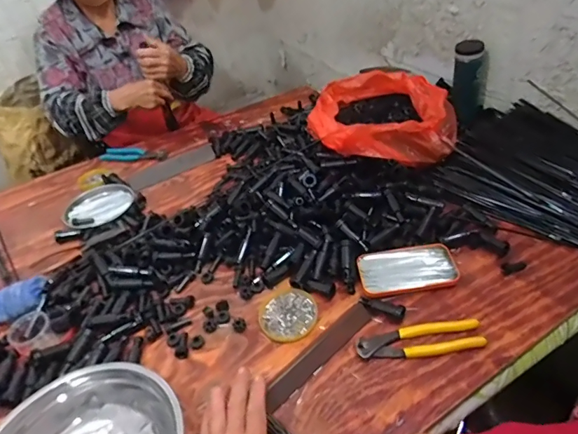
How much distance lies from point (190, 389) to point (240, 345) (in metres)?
0.083

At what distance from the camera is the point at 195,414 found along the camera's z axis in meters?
0.548

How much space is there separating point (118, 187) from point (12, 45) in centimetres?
103.9

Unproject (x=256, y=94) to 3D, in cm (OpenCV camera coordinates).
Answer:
(-15.8, -59.8, 205.7)

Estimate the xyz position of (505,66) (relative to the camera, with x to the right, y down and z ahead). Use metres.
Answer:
(0.486, -0.338, 0.913)

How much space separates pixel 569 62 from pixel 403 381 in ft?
2.278

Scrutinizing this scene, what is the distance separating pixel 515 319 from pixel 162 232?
0.564 metres

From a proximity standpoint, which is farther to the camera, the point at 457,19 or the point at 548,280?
the point at 457,19

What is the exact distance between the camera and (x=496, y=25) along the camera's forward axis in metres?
0.886

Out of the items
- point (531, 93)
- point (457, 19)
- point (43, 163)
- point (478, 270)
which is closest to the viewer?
point (478, 270)

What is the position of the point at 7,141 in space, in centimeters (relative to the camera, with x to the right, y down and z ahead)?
(-88.5, -24.1, 138.5)

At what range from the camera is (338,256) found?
2.185ft

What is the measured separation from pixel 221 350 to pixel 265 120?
0.666m

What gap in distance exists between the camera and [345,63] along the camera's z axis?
1.501m

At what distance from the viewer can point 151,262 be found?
71.9 centimetres

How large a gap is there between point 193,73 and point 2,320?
0.793 m

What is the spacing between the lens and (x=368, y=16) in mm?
1274

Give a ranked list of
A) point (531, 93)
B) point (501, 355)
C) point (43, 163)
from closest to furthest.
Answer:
1. point (501, 355)
2. point (531, 93)
3. point (43, 163)

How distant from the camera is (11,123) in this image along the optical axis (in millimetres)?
1364

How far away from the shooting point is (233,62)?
203.8 cm

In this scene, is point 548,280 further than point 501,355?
Yes

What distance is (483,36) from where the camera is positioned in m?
0.924

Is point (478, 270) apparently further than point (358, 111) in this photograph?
No
